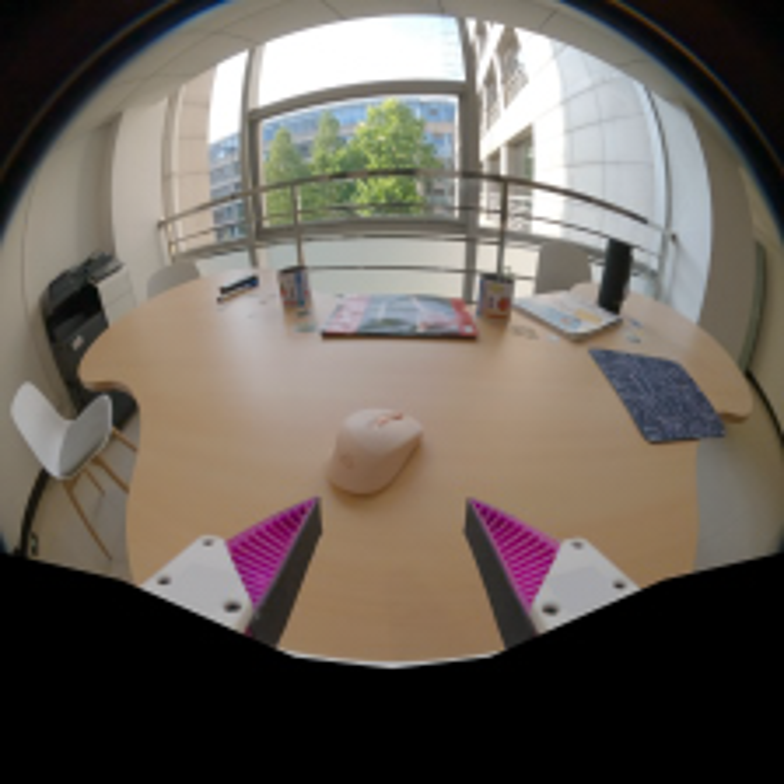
Question: What would you say the width of the mouse is?
A: 2 cm
B: 4 cm
C: 7 cm
D: 11 cm
Answer: C

Question: Distance, the magazine at (358, 313) to the small cup at (495, 292)?
A: 27 cm
B: 8 cm
C: 14 cm
Answer: A

Question: What's the distance from my viewpoint to the small cup at (495, 292)?
A: 28 cm
B: 54 cm
Answer: B

